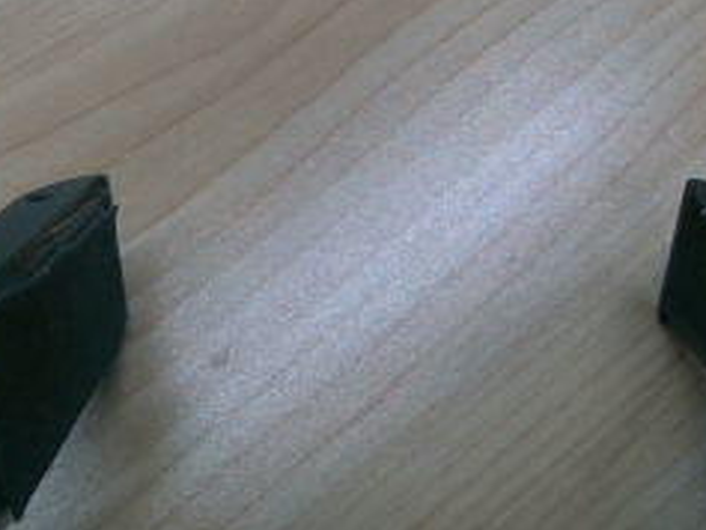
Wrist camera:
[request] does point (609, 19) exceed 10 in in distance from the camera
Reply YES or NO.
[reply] NO
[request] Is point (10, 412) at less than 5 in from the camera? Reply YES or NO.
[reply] YES
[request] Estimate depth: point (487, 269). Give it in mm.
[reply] 107 mm
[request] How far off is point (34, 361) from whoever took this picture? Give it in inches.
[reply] 2.8 in
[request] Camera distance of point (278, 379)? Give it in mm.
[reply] 100 mm
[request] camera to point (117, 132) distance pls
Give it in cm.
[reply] 11.3 cm
